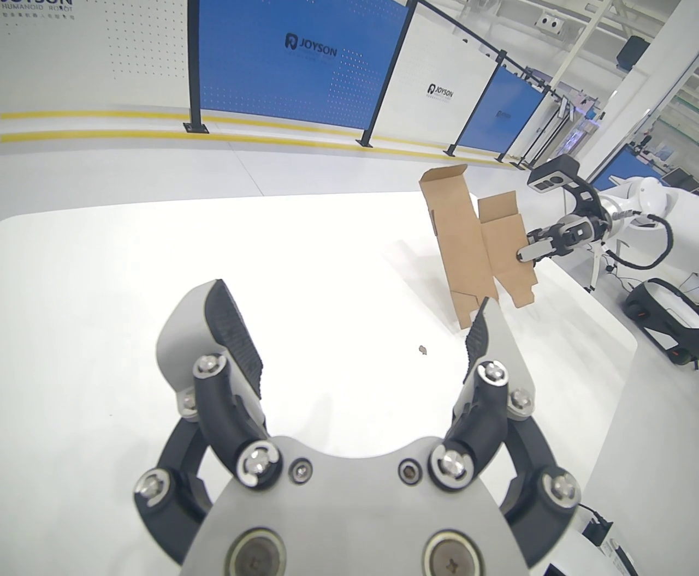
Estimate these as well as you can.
the carton at (x=469, y=251) depth (from camera): 38 cm
depth margin point (x=345, y=5) over point (x=131, y=558): 141 cm
point (x=210, y=130) depth value: 170 cm
3D distance between the carton at (x=469, y=251) and point (x=521, y=40): 590 cm
